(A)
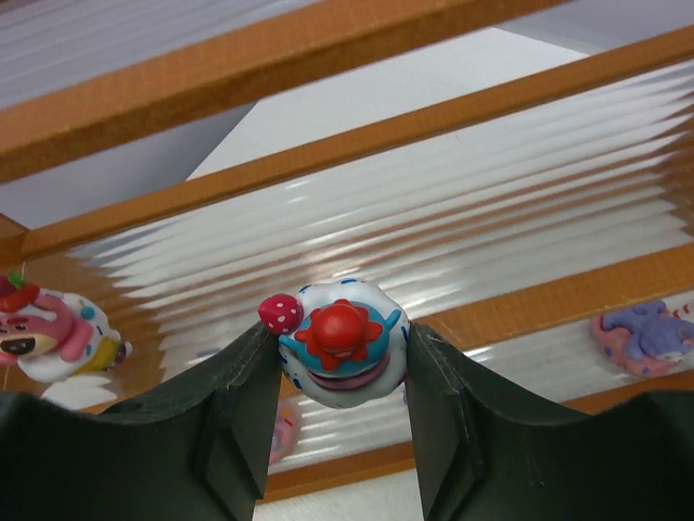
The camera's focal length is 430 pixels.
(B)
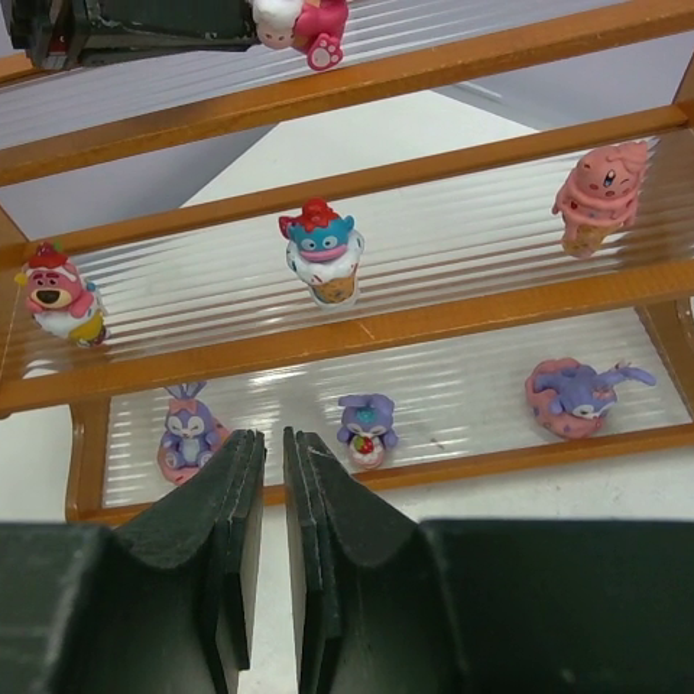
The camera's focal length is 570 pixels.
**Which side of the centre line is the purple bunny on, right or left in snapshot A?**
right

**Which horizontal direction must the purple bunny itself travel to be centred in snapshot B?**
left

